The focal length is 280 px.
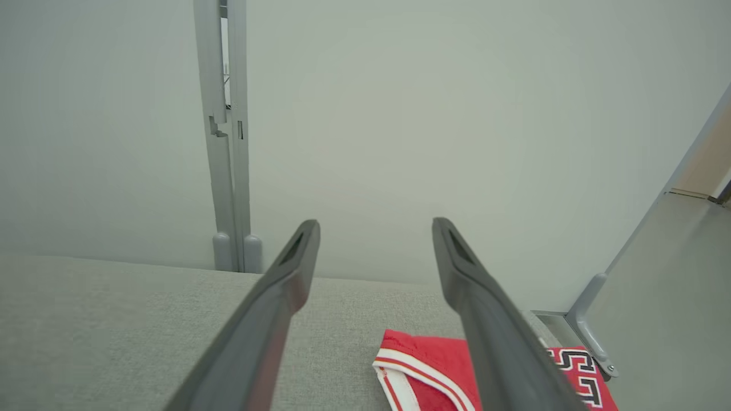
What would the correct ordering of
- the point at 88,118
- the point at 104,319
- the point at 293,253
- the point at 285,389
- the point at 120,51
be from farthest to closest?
1. the point at 88,118
2. the point at 120,51
3. the point at 104,319
4. the point at 285,389
5. the point at 293,253

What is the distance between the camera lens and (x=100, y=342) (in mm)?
259

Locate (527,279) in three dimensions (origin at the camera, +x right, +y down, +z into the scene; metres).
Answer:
(0.454, 0.212, 0.778)

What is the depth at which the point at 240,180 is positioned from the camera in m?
0.599

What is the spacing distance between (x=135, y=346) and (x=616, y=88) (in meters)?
0.867

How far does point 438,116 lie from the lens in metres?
0.558

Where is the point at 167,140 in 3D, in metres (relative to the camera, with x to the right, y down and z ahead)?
(-0.389, -0.125, 0.549)

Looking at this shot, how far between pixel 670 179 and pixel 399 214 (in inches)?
26.22

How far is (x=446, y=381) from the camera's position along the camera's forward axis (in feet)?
0.781

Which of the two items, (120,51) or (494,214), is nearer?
(120,51)

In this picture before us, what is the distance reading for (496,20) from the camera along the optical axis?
1.590 ft

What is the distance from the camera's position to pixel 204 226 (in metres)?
0.644

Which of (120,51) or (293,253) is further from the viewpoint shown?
(120,51)

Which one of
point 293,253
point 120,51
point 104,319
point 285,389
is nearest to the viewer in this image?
point 293,253

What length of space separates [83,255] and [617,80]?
1.250 meters

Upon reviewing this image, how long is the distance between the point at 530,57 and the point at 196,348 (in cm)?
67.6

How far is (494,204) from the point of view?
65.9 cm

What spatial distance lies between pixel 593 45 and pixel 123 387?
2.717ft

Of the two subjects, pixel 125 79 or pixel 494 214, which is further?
pixel 494 214

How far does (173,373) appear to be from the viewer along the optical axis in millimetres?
247

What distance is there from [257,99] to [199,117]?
119 millimetres

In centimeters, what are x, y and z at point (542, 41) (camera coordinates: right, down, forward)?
(32.7, -29.7, 50.4)

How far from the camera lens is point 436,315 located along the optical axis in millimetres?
376
